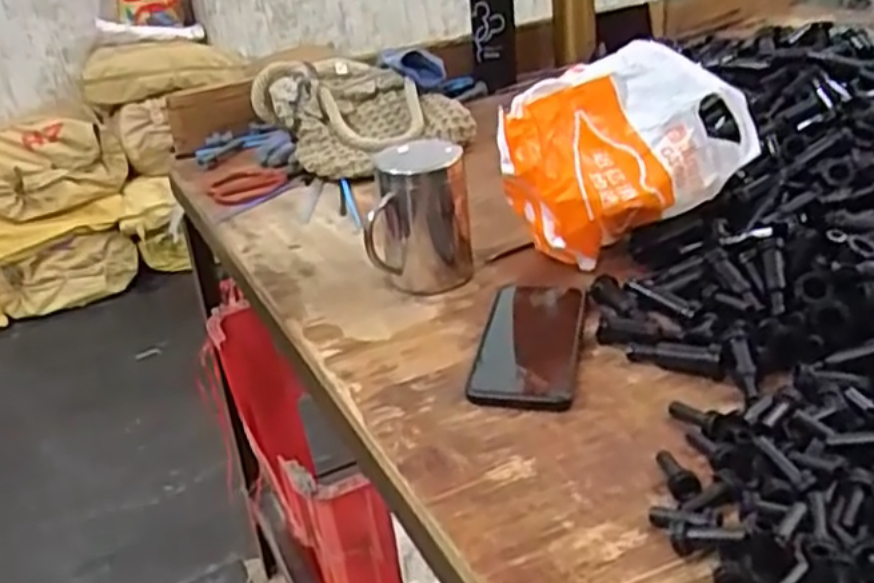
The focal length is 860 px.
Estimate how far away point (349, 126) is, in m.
1.04
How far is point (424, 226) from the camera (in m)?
0.73
